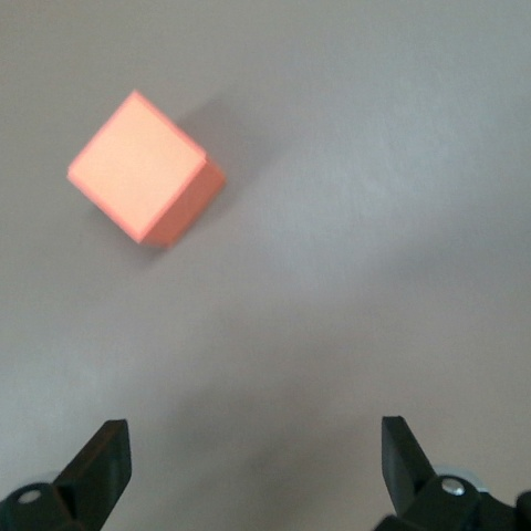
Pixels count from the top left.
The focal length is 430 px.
Input: Distance between end-effector fingertips and the orange block? I need it in mm. Digits only.
Output: 157
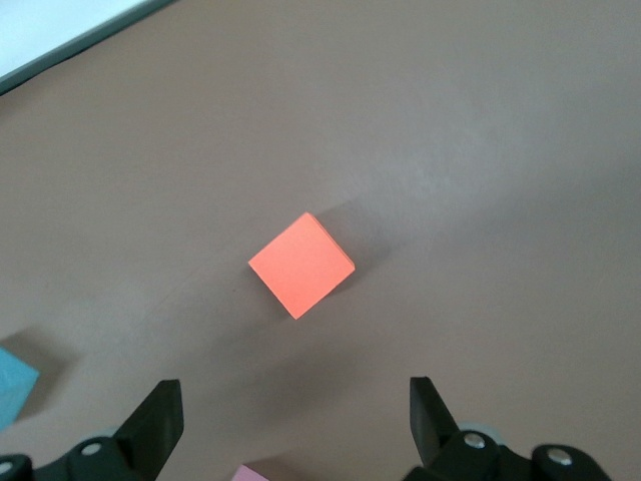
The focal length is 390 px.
Input: Distance between end-effector fingertips and the orange block near (303,263)? I need it in mm. Digits only.
Output: 142
